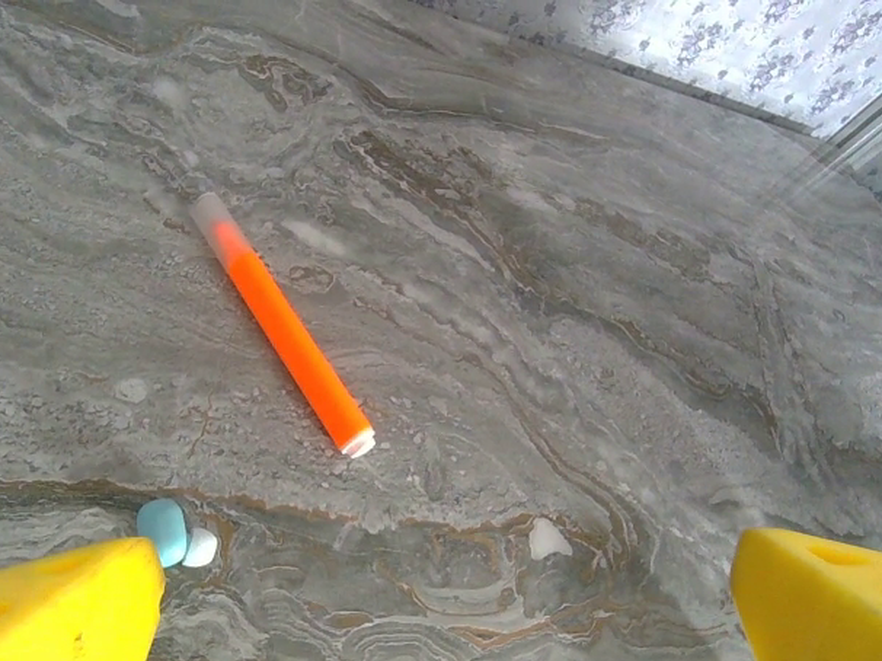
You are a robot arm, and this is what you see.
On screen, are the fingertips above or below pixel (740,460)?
Below
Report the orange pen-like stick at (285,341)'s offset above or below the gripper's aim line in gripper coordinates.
3 centimeters down
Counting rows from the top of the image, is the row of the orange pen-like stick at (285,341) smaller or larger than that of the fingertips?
Smaller
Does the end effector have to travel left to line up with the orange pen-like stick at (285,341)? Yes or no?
Yes
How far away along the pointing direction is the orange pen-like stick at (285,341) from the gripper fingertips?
About 14 centimeters
